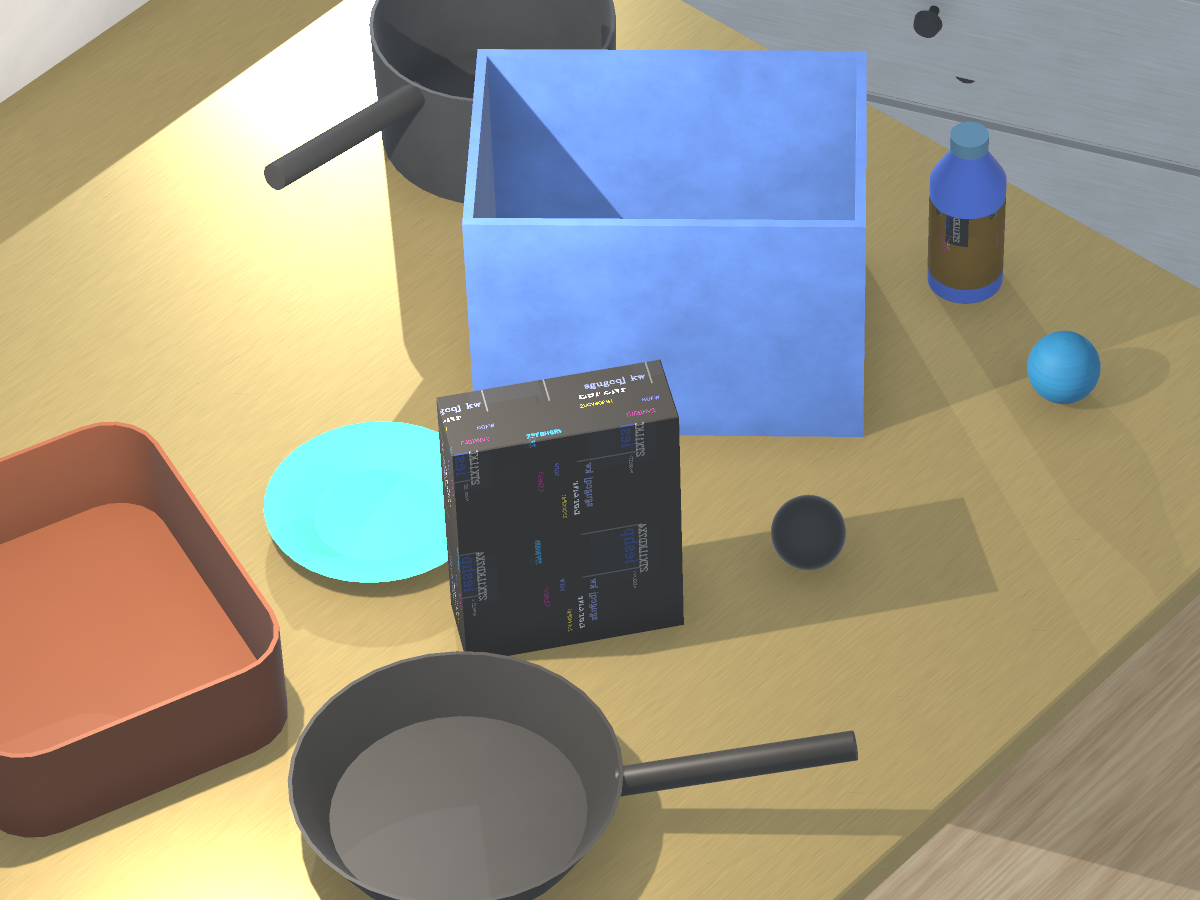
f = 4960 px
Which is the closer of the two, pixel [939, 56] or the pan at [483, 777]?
The pan at [483, 777].
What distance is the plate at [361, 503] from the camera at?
~379 centimetres.
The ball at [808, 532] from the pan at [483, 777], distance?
~31 centimetres.
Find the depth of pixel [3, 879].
~354 centimetres.
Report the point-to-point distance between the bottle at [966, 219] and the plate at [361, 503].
~52 centimetres.
